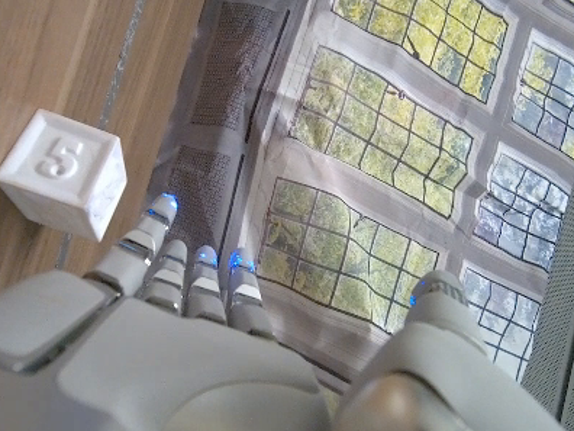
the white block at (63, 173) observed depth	0.182 m
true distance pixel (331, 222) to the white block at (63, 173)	0.413 m
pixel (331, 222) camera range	0.539 m
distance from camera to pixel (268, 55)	0.567 m
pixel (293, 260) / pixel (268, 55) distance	0.322 m
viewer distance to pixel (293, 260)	0.545 m
